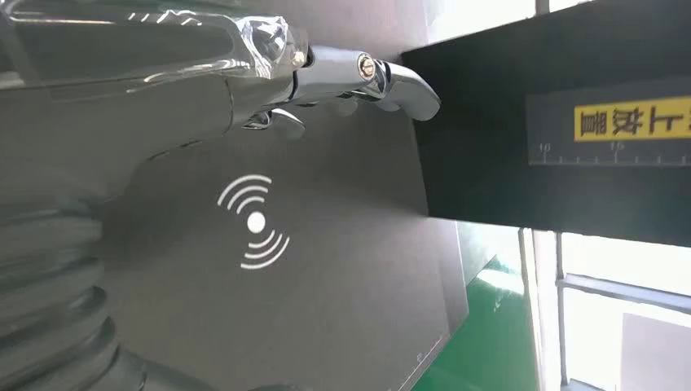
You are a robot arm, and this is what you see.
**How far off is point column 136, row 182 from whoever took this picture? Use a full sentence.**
Point column 136, row 182 is at a depth of 14 cm.

